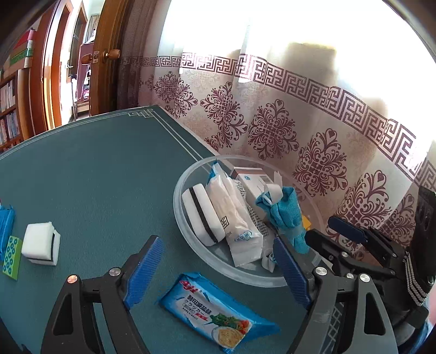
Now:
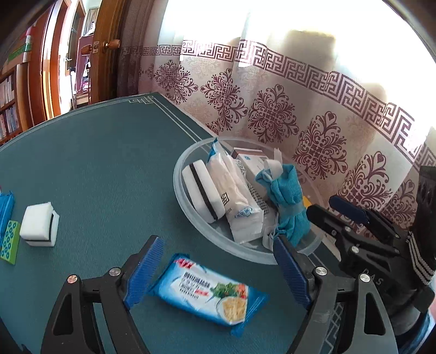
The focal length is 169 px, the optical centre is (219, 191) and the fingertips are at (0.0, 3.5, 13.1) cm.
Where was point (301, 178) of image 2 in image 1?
[300, 196]
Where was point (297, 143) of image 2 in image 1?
[297, 159]
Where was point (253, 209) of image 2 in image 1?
[253, 233]
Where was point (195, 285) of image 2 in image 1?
[197, 309]
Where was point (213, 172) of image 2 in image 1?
[213, 195]
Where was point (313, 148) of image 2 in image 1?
[313, 165]
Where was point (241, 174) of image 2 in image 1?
[241, 196]
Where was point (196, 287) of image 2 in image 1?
[197, 310]
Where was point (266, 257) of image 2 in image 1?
[264, 281]
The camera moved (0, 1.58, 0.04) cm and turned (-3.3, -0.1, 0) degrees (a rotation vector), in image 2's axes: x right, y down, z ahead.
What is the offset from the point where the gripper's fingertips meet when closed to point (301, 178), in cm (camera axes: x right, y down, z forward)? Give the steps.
Same point in image 1: (300, 196)
Lens distortion: small
Corrected for the turn = (300, 196) rotated by (3.3, 0.1, 0) degrees = (300, 186)
Parallax in y = 186 - 178 = 8 px, too small to triangulate
Depth by eye ≈ 27.6 cm
Right of the camera ≈ 14.7 cm
Down from the camera ≈ -2.3 cm
From the fingertips = (right, down, depth) - fingertips = (14.7, -2.3, 27.6) - (0.0, 3.5, 13.1) = (14.7, -5.8, 14.5) cm
Between the fingers? no
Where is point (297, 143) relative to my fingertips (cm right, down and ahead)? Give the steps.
Same point in image 1: (297, 159)
Lens distortion: too large to triangulate
Depth by eye ≈ 30.1 cm
Right of the camera ≈ 15.5 cm
Down from the camera ≈ -9.7 cm
From the fingertips = (right, down, depth) - fingertips = (15.5, -9.7, 30.1) - (0.0, 3.5, 13.1) = (15.5, -13.2, 17.0) cm
Between the fingers? no
